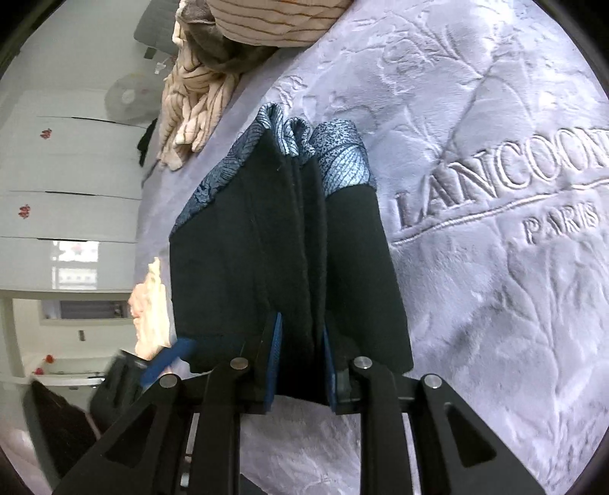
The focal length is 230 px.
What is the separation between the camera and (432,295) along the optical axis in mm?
113

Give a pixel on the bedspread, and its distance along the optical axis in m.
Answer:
(495, 267), 0.088 m

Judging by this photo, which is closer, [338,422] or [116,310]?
[338,422]

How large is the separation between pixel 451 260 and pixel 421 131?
7.9cm

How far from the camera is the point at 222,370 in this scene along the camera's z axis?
73mm

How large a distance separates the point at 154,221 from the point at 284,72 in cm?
58.4

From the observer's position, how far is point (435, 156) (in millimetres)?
112

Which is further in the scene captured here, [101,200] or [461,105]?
[101,200]

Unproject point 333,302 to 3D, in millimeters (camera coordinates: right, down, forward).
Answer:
(18, 22, 119)

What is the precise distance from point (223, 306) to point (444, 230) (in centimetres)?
17.4

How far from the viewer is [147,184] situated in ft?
2.664

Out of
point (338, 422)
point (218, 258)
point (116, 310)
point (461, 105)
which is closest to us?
point (461, 105)

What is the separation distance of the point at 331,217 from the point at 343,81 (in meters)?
0.113

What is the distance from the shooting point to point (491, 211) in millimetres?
89

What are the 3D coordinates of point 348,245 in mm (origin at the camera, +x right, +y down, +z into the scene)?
(25, -7, 119)

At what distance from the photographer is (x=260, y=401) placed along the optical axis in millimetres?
65

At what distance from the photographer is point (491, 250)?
0.294ft

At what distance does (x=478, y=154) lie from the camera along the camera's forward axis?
91mm

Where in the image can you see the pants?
[281, 236]
